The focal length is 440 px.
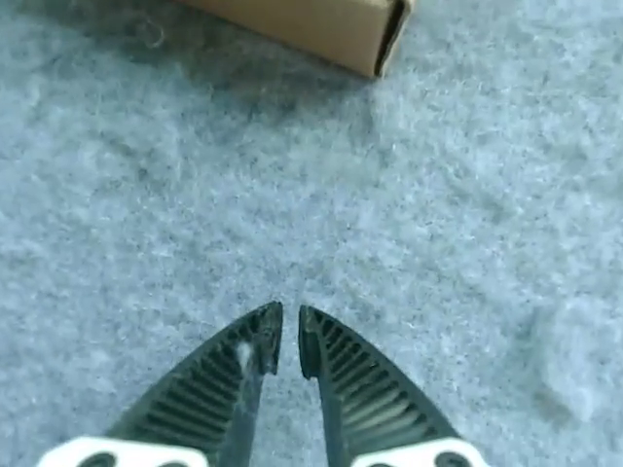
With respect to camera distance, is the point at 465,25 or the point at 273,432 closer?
the point at 273,432

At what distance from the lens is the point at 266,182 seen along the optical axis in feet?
0.467

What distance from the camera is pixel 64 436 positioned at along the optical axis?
0.424 feet

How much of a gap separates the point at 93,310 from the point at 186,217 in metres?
0.040

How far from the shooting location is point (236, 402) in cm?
8.8

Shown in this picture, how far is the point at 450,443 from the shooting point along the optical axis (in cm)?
7.7

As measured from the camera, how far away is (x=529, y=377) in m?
0.133

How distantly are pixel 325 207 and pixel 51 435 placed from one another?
10.7 cm

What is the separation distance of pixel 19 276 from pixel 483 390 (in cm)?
14.7

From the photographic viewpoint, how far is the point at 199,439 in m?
0.079

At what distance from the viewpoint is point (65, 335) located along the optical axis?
0.134 m

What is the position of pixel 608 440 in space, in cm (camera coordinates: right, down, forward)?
(8.6, 6.2, 13.1)

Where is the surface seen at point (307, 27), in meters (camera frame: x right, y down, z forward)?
(-0.005, -0.063, 0.133)

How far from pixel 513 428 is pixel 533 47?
124 millimetres

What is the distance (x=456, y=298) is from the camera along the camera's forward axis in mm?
137

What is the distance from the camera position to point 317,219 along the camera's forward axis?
14.1 cm

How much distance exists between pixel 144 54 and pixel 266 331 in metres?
0.105

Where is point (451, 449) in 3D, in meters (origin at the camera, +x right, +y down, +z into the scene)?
(0.022, 0.037, 0.075)

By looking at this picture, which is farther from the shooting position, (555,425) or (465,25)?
(465,25)

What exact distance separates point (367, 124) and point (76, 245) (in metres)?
0.101
